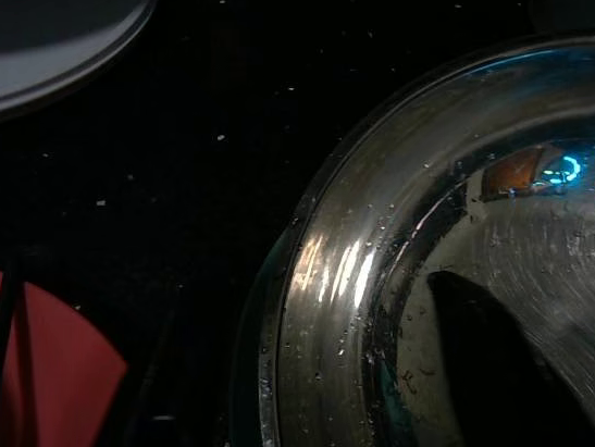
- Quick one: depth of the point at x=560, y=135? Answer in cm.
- 12.8 centimeters from the camera.
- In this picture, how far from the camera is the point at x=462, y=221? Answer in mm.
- Looks like 124 millimeters.
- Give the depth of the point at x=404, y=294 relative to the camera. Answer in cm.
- 11.3 centimeters or so.
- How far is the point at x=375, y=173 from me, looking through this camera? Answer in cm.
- Roughly 11.7 centimeters.
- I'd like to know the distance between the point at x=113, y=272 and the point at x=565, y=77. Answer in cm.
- Just about 16.6 centimeters.
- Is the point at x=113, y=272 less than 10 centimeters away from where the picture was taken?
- no
